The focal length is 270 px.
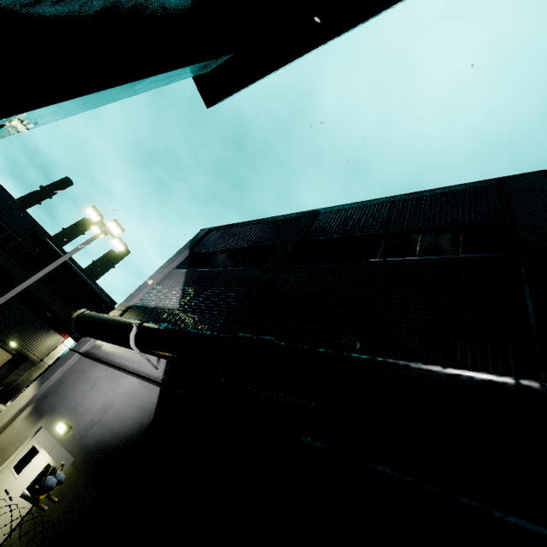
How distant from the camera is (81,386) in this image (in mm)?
10250

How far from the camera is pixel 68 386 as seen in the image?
1060 cm

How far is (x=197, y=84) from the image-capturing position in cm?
682

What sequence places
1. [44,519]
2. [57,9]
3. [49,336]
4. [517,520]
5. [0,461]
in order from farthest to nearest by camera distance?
[49,336]
[0,461]
[44,519]
[517,520]
[57,9]

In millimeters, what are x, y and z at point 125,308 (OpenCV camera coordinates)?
(-7430, 1777, 13703)

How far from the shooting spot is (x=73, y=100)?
355cm

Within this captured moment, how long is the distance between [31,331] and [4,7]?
3888 centimetres

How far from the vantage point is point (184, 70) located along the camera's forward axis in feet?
16.7

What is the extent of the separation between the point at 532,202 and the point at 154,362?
12910 millimetres

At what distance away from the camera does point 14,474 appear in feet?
26.8

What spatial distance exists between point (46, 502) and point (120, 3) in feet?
34.1

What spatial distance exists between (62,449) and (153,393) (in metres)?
3.10

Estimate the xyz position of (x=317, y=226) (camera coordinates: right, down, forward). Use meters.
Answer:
(2.05, -2.21, 12.73)

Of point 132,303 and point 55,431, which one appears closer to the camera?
point 55,431

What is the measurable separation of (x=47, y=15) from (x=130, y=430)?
8.68 meters

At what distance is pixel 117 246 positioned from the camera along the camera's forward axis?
562 inches

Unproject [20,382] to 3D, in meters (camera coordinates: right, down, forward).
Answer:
(-27.53, 11.88, 29.81)

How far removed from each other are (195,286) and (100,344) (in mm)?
4826

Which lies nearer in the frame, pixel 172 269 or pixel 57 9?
pixel 57 9

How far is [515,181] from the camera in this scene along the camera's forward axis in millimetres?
9031

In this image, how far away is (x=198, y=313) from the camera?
1097cm

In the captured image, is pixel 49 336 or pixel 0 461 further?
pixel 49 336

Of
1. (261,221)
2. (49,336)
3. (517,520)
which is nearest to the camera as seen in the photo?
(517,520)
